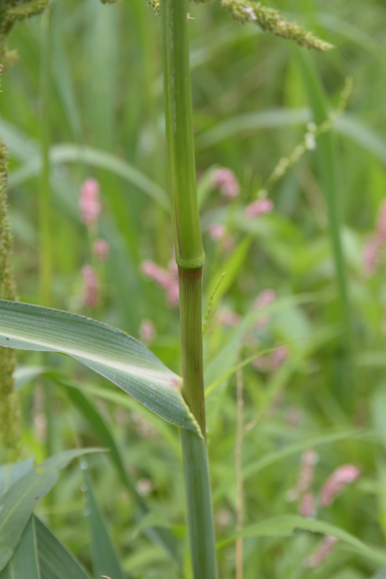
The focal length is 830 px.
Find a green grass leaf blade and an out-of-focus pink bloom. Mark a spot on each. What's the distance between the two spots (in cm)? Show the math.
Green grass leaf blade: at (327, 181), depth ≈ 52.7 cm
Out-of-focus pink bloom: at (304, 475), depth ≈ 49.9 cm
Gap in the image plane ≈ 18.2 cm
Depth gap = 52.7 − 49.9 = 2.8 cm
Distance = √(gap in the image plane² + depth gap²) = √(18.2² + 2.8²) = 18.4 cm
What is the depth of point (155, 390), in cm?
32.9
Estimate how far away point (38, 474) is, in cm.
36.3
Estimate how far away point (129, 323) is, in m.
0.64
